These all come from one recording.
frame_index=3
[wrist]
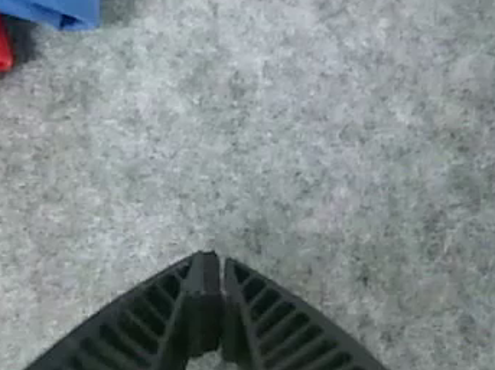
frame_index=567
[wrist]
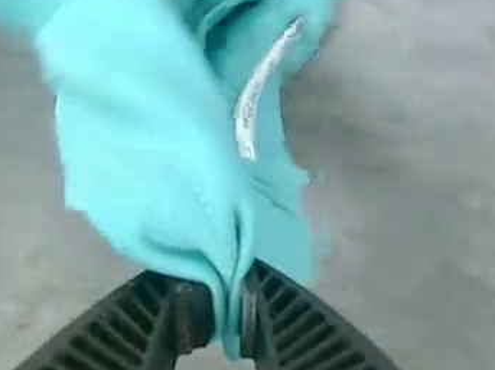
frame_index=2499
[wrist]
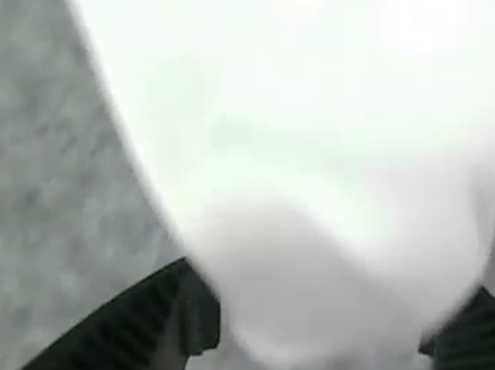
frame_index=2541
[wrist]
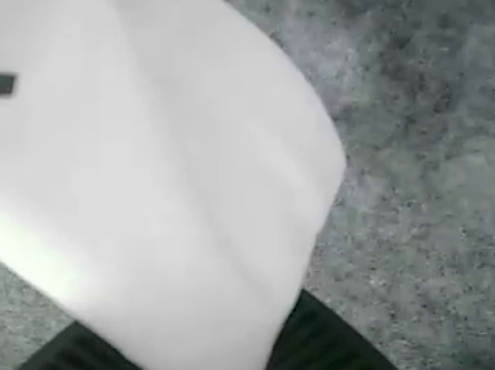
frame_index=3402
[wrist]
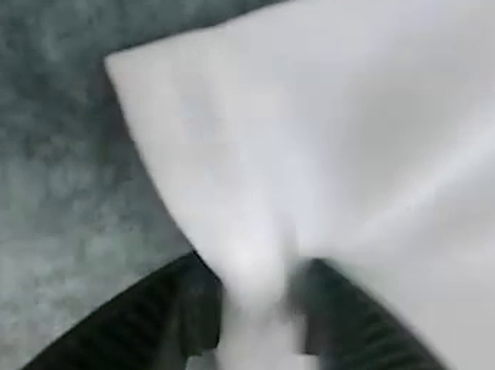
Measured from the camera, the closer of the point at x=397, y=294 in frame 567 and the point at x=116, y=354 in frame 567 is the point at x=116, y=354 in frame 567.
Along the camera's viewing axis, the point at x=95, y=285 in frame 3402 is 12.6 centimetres out.
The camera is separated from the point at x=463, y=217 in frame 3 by 14.3 centimetres.
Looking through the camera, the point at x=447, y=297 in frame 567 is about 33.9 centimetres away.
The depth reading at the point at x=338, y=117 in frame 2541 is 16.6 centimetres.
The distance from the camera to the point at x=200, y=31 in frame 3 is 14.8 centimetres.
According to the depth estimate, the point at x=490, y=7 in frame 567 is 35.5 centimetres from the camera.
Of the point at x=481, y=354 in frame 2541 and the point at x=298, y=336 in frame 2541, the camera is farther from the point at x=481, y=354 in frame 2541.
